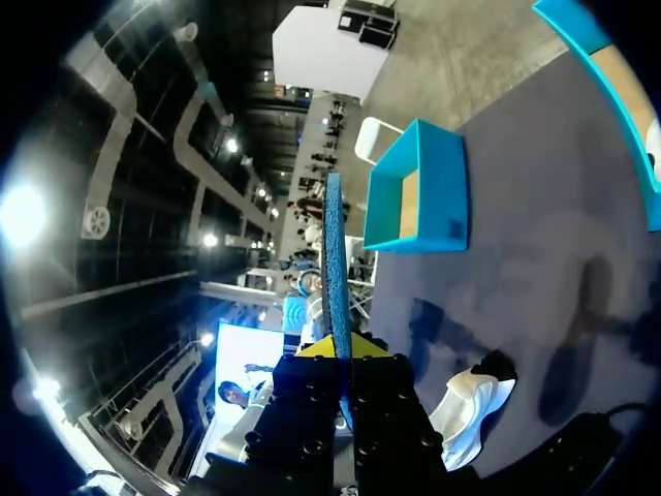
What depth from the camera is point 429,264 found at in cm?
58.5

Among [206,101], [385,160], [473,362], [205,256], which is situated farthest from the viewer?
[205,256]

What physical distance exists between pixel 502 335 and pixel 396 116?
343.0 centimetres

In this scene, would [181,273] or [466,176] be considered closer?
[466,176]

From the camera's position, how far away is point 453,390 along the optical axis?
25.0 cm

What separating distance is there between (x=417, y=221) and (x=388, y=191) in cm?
41.3

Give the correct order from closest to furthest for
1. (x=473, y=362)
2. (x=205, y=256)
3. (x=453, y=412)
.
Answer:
(x=453, y=412) → (x=473, y=362) → (x=205, y=256)

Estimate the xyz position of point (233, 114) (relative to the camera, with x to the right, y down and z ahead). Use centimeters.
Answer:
(-373.2, -470.8, 549.7)

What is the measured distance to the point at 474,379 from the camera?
0.811 feet

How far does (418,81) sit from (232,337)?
145.50 inches

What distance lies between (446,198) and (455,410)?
42.4 centimetres

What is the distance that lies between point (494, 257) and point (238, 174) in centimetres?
839.6

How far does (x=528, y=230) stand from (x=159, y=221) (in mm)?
6445

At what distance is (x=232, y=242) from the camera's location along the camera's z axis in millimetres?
7046

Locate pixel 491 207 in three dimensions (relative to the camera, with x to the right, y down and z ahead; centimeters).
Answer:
(30.0, -9.6, 36.6)

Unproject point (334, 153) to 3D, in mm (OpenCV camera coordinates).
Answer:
(-358, -3339, 6669)

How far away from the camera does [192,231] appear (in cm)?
546.8

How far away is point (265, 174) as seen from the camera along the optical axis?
24.630 ft

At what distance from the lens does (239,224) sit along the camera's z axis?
7273 millimetres

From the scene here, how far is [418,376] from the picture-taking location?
52.6cm

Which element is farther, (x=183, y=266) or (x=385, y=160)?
(x=183, y=266)

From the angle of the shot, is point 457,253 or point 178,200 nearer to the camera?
point 457,253

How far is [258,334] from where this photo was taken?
1.82 m
